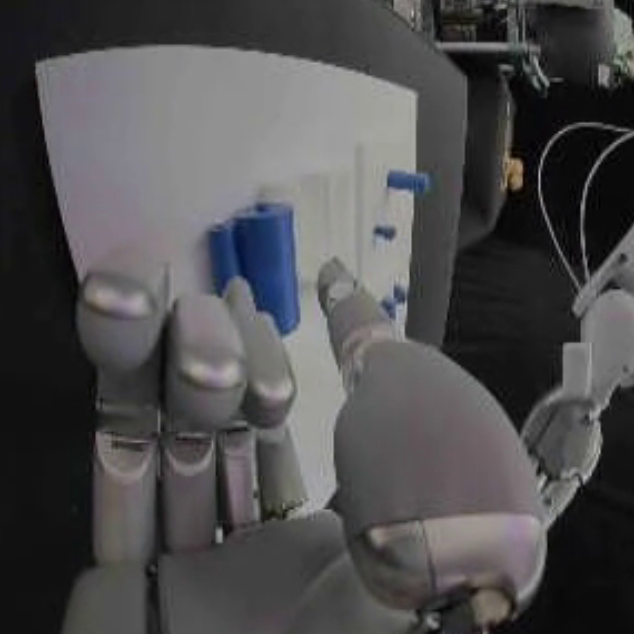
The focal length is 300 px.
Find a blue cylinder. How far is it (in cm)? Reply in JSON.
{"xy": [263, 232], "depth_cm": 14.4}
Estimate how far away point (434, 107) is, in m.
0.380
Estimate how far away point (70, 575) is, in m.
0.121
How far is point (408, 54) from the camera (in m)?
0.281
